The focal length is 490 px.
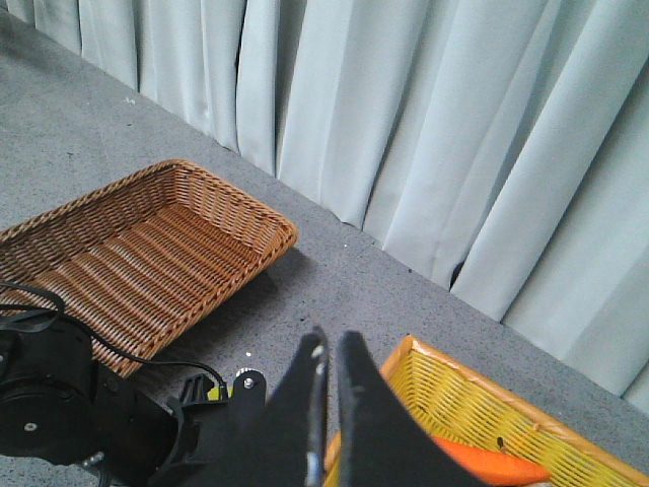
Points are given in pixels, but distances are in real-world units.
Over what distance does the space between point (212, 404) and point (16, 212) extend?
19.59 inches

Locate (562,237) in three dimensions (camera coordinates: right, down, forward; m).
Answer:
(0.276, 0.006, 0.590)

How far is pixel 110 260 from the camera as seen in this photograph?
62.4 cm

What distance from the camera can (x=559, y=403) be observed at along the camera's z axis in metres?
0.587

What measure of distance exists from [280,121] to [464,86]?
32.8 centimetres

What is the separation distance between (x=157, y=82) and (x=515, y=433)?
2.696 feet

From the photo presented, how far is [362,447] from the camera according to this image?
6.9 cm

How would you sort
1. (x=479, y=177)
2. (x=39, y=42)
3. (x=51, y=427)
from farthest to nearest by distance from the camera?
(x=39, y=42) → (x=479, y=177) → (x=51, y=427)

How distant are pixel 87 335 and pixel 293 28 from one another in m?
0.513

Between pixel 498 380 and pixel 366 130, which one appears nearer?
pixel 498 380

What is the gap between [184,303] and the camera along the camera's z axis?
59.0 centimetres

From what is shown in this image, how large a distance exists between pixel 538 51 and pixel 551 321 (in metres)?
0.333

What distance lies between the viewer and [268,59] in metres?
0.707

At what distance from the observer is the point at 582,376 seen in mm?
625

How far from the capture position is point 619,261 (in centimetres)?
53.8

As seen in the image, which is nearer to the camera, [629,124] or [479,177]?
[629,124]

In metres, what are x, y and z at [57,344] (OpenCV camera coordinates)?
(-0.153, 0.063, 0.283)

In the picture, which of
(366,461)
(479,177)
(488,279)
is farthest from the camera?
(488,279)

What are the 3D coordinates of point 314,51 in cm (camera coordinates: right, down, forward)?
(-1.8, -24.0, 65.8)

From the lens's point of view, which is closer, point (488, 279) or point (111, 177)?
point (488, 279)

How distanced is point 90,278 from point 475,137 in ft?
1.568

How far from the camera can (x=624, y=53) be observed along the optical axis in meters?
0.448

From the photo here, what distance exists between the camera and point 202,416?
353 mm
